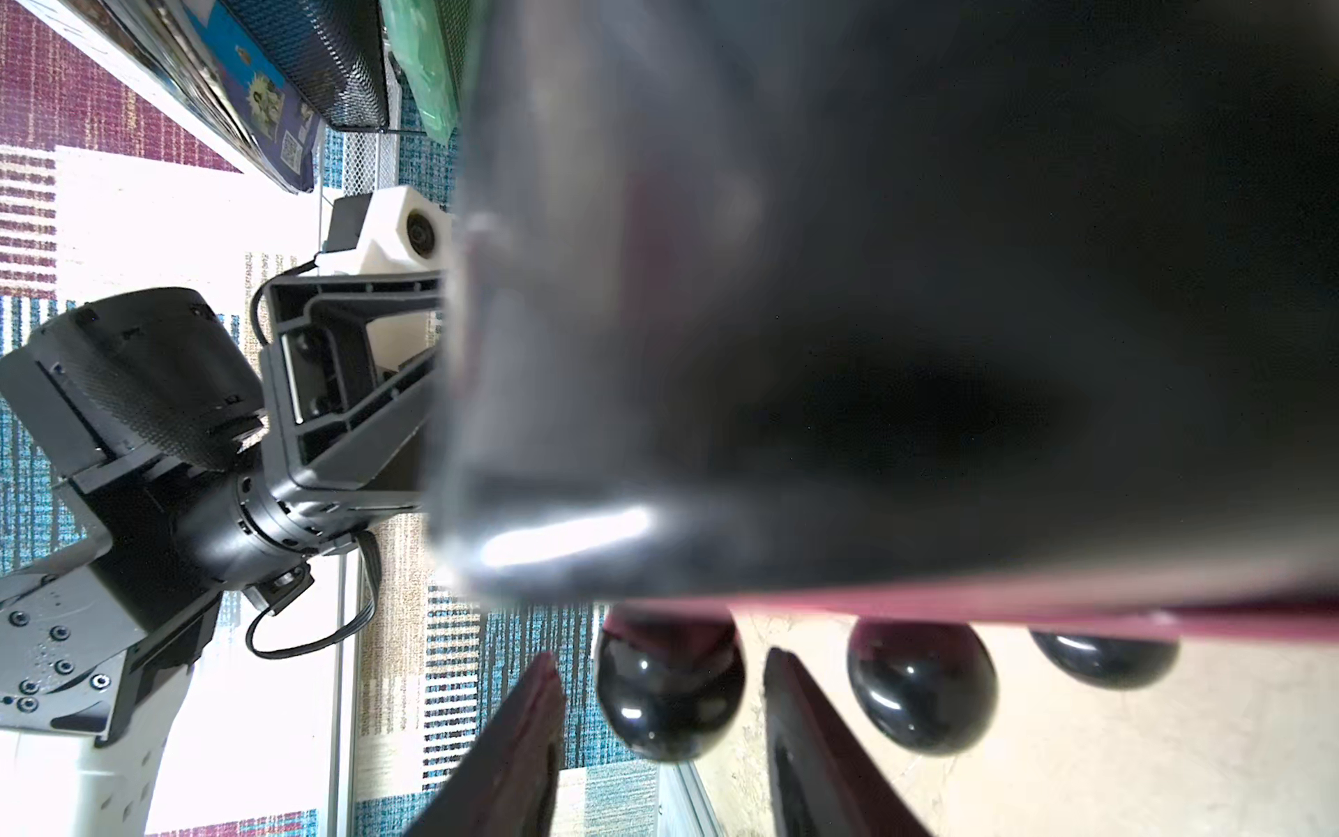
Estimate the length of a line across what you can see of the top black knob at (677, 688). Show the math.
Real span ≈ 2.8 cm
Endpoints: (596, 680), (743, 696)
Span in the image = sqrt((743 - 596)^2 + (696 - 680)^2) = 148 px
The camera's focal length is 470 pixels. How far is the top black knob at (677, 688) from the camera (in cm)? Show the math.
Depth = focal length * real span / span in the image = 470 * 2.8 / 148 = 8.9 cm
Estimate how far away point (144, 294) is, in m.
0.19
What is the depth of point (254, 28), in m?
0.31
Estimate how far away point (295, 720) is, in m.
0.55
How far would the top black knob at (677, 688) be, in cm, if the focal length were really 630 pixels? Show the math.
Depth = focal length * real span / span in the image = 630 * 2.8 / 148 = 11.9 cm
